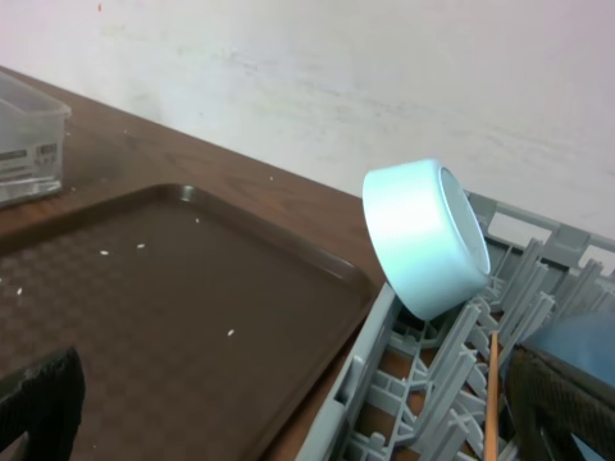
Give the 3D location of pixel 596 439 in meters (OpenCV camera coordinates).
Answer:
(0.047, 0.034, 0.068)

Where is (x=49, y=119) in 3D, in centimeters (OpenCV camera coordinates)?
(-26.3, -11.3, 41.2)

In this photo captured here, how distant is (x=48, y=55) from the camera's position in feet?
2.594

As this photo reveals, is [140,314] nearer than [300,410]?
No

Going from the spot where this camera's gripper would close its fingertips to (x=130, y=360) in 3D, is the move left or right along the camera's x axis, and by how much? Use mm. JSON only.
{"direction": "left", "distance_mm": 123}

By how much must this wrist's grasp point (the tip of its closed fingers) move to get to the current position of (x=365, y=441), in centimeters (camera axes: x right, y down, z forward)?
(4.0, 9.9, 16.9)

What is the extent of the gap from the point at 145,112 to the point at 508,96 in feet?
1.943

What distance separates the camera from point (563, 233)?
1.448 feet

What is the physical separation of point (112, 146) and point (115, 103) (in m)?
0.204

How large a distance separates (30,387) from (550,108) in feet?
1.906

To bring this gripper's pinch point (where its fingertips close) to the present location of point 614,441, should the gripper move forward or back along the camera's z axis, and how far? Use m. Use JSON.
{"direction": "back", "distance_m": 0.030}

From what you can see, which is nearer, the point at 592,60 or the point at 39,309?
the point at 39,309

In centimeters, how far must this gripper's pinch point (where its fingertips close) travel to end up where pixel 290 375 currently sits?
23.2

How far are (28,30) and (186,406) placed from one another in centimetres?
86.0

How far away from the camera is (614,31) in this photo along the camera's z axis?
0.461 m

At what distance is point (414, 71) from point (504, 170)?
0.177m

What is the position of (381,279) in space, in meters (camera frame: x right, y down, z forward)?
(0.080, 0.054, 0.457)

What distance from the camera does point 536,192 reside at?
54.7cm

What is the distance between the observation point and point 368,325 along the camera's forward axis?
23.3cm

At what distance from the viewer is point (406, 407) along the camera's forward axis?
0.293 meters

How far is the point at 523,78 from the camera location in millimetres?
507

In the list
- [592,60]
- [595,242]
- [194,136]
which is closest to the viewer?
[595,242]

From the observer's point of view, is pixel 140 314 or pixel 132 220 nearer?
pixel 140 314

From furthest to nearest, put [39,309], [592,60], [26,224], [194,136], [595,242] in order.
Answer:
1. [194,136]
2. [592,60]
3. [595,242]
4. [26,224]
5. [39,309]

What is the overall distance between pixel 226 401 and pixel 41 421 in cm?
21.9

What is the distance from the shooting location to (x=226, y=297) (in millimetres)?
373

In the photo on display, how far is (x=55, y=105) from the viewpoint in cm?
43.5
